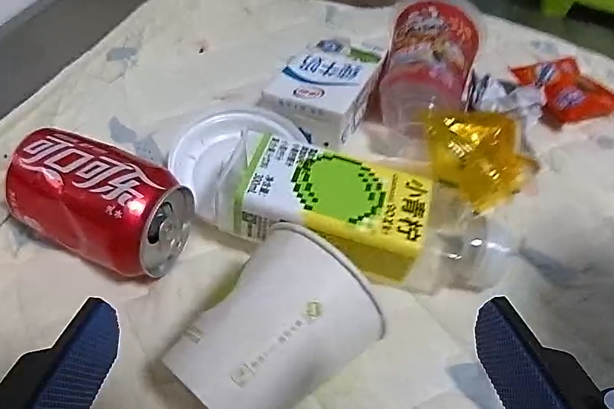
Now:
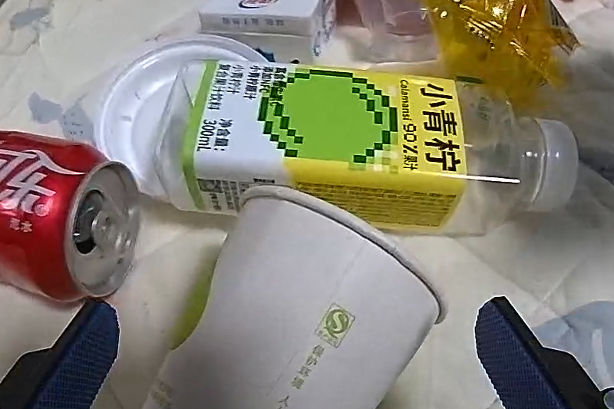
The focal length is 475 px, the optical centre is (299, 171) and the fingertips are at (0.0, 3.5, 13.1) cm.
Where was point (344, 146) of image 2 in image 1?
[344, 210]
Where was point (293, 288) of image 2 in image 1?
[291, 285]
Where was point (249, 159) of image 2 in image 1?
[280, 205]
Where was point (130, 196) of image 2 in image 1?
[188, 213]
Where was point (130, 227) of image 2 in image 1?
[182, 235]
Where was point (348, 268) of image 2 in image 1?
[328, 282]
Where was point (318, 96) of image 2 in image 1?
[334, 174]
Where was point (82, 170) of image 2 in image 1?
[164, 186]
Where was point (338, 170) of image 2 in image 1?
[337, 225]
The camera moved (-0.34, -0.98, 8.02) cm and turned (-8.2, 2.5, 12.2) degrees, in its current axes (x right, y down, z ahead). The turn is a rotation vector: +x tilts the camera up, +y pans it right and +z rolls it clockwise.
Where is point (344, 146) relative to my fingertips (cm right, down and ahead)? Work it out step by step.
Same point in image 1: (344, 210)
Lens distortion: small
Without the rotation = (344, 210) rotated by (8.2, -2.5, -12.2) degrees = (323, 134)
Disparity in x = 323 − 344 = -21 px
Pixels from centre = 323 − 299 = 24 px
Depth = (focal length × move right − pixels from centre × move ahead) ÷ disparity = (475 × (-0.34) − 24 × 8.02) ÷ (-21) = (-161.5 − 192.48) ÷ (-21) = -353.98 ÷ (-21) = 16.9 cm
Right of the camera = (x − centre x) × depth ÷ focal length = (344 − 299) × 16.9 ÷ 475 = 1.6 cm
Down from the camera = (y − centre y) × depth ÷ focal length = (146 − 171) × 16.9 ÷ 475 = -0.9 cm
Offset = (right, down, depth) − fingertips = (1.6, -0.9, 16.9) − (0.0, 3.5, 13.1) = (1.6, -4.4, 3.8) cm
Between the fingers? no
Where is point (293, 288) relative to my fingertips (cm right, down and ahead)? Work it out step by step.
Same point in image 1: (291, 285)
Lens distortion: small
Without the rotation = (291, 285) rotated by (8.2, -2.5, -12.2) degrees = (287, 217)
Disparity in y = 217 − 288 = -71 px
Pixels from centre = 217 − 171 = 46 px
Depth = (focal length × move down − pixels from centre × move ahead) ÷ disparity = (475 × (-0.98) − 46 × 8.02) ÷ (-71) = (-465.5 − 368.92) ÷ (-71) = -834.42 ÷ (-71) = 11.8 cm
Right of the camera = (x − centre x) × depth ÷ focal length = (293 − 299) × 11.8 ÷ 475 = -0.1 cm
Down from the camera = (y − centre y) × depth ÷ focal length = (288 − 171) × 11.8 ÷ 475 = 2.9 cm
Offset = (right, down, depth) − fingertips = (-0.1, 2.9, 11.8) − (0.0, 3.5, 13.1) = (-0.1, -0.6, -1.3) cm
Between the fingers? yes
